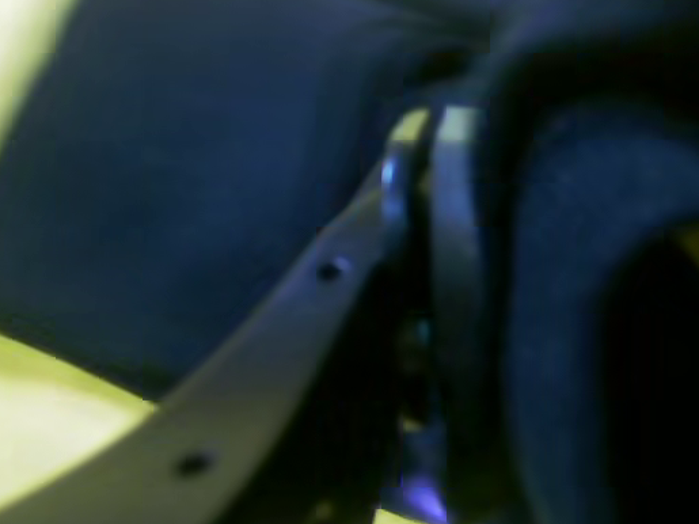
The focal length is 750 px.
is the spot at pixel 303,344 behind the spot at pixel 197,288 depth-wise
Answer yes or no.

No.

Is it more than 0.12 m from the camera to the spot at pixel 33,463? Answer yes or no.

Yes.

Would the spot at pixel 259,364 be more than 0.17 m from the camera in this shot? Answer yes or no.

No.

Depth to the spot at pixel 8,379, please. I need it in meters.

About 0.315 m.

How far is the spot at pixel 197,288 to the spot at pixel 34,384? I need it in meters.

About 0.091 m.

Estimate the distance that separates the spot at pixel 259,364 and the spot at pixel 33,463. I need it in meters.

About 0.257 m.

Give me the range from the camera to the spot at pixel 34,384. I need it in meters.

About 0.309 m.

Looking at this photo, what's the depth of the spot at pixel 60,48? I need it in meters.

About 0.330 m.

